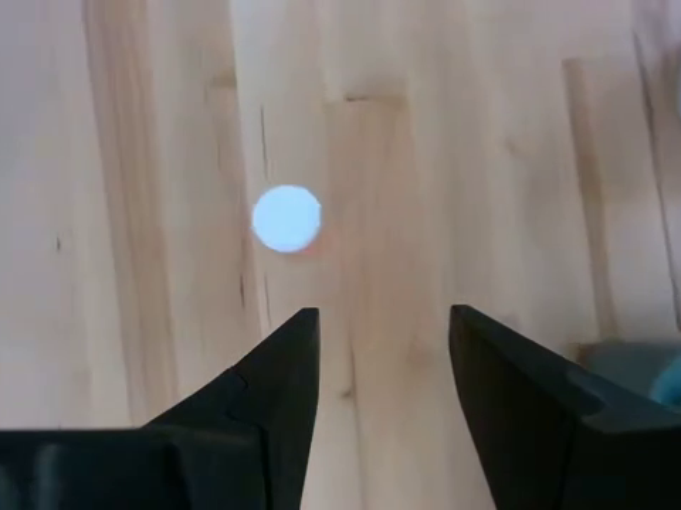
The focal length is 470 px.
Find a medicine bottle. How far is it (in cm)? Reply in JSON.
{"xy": [285, 218], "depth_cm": 17.8}
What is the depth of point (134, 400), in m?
0.23
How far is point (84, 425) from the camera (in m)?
0.23
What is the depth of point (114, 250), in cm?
23.5
